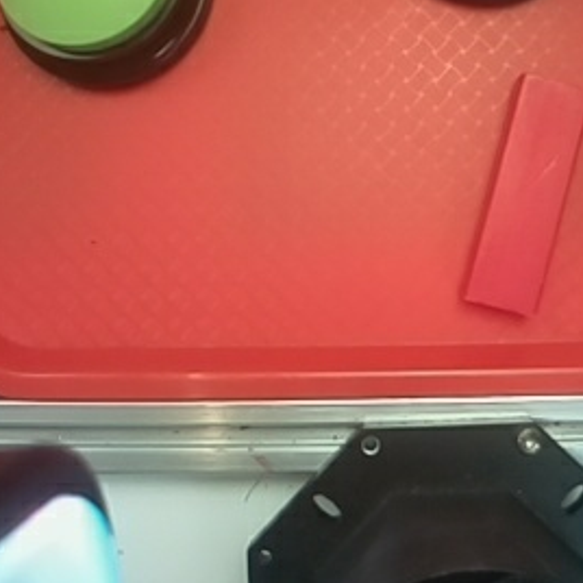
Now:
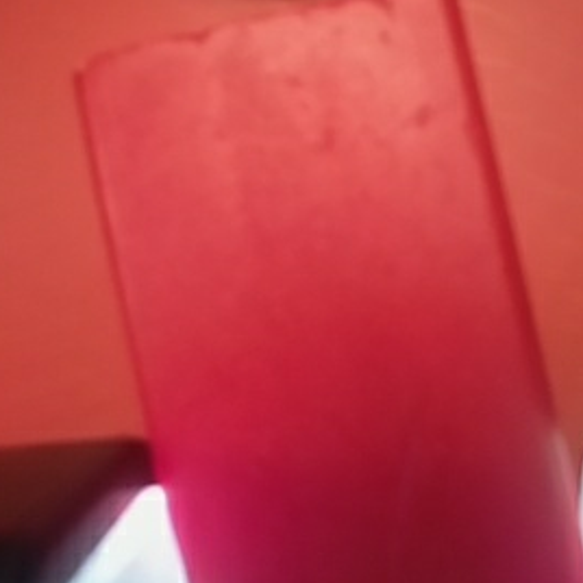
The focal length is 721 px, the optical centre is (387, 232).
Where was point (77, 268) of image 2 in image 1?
[315, 97]
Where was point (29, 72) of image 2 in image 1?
[322, 1]
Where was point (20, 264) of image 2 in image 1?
[289, 87]
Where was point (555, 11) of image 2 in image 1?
[573, 53]
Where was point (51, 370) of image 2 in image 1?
[286, 141]
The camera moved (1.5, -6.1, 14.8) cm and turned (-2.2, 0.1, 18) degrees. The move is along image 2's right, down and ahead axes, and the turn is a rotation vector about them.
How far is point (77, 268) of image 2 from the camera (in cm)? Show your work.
In image 1: (315, 97)
Lens distortion: small
With the camera's turn undone = (315, 97) rotated by (2.2, -0.1, -18) degrees = (270, 98)
Shift in x = 270 − 77 = 193 px
Pixels from centre = 270 − 387 = -117 px
Depth = (focal length × move right − pixels from centre × move ahead) ÷ shift = (721 × 1.5 − (-117) × 14.8) ÷ 193 = (1081.5 − (-1731.6)) ÷ 193 = 2813.1 ÷ 193 = 14.6 cm
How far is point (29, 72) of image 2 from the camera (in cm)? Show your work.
In image 1: (322, 1)
Lens distortion: too large to triangulate
Depth by eye ≈ 14.0 cm
